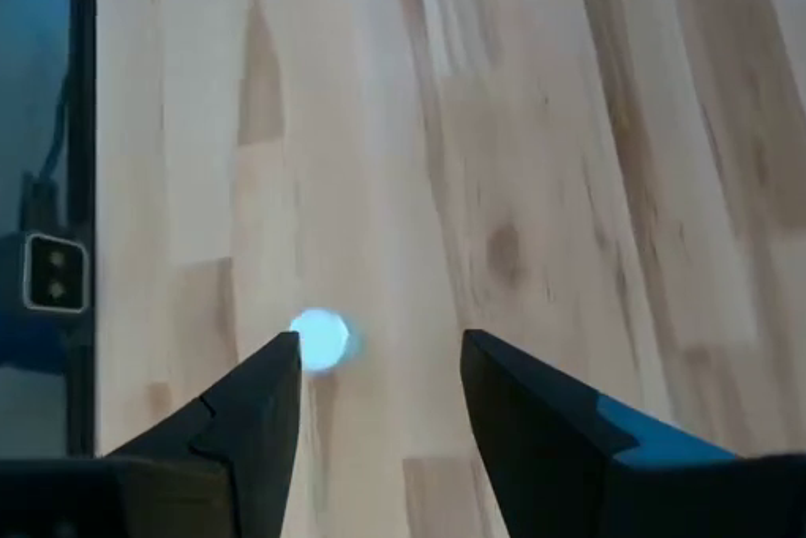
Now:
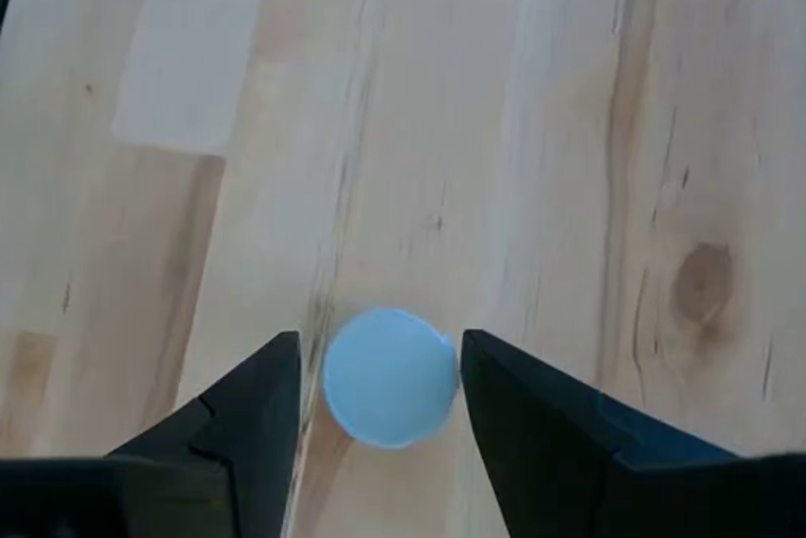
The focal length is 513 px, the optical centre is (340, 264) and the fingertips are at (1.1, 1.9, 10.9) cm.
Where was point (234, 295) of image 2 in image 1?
[254, 329]
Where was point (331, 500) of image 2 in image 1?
[334, 427]
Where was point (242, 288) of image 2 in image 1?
[257, 327]
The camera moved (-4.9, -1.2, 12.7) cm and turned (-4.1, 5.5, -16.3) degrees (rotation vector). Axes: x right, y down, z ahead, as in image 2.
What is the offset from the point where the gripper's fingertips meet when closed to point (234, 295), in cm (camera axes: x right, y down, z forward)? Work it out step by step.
Same point in image 1: (254, 329)
Lens distortion: small
Corrected for the turn = (254, 329) rotated by (4.1, -5.5, 16.3) degrees = (194, 259)
Parallax in x = 194 - 234 = -40 px
Pixels from centre = 194 - 340 = -146 px
Depth = (focal length × move right - pixels from centre × move ahead) / parallax = (513 × (-4.9) - (-146) × 12.7) / (-40) = (-2513.7 - (-1854.2)) / (-40) = -659.5 / (-40) = 16.5 cm
Right of the camera = (x - centre x) × depth / focal length = (234 - 340) × 16.5 / 513 = -3.4 cm
Down from the camera = (y - centre y) × depth / focal length = (295 - 264) × 16.5 / 513 = 1.0 cm
From the fingertips = (right, down, depth) - fingertips = (-3.4, 1.0, 16.5) - (1.1, 1.9, 10.9) = (-4.5, -0.9, 5.6) cm
Would the fingertips close on that exact spot? no
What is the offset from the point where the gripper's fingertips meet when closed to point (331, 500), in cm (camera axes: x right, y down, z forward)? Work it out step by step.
Same point in image 1: (334, 427)
Lens distortion: small
Corrected for the turn = (334, 427) rotated by (4.1, -5.5, 16.3) degrees = (246, 374)
Parallax in y = 374 - 500 = -126 px
Pixels from centre = 374 - 264 = 110 px
Depth = (focal length × move down - pixels from centre × move ahead) / parallax = (513 × (-1.2) - 110 × 12.7) / (-126) = (-615.6 - 1397) / (-126) = -2012.6 / (-126) = 16.0 cm
Right of the camera = (x - centre x) × depth / focal length = (331 - 340) × 16.0 / 513 = -0.3 cm
Down from the camera = (y - centre y) × depth / focal length = (500 - 264) × 16.0 / 513 = 7.4 cm
From the fingertips = (right, down, depth) - fingertips = (-0.3, 7.4, 16.0) - (1.1, 1.9, 10.9) = (-1.4, 5.5, 5.1) cm
Would the fingertips close on that exact spot? no
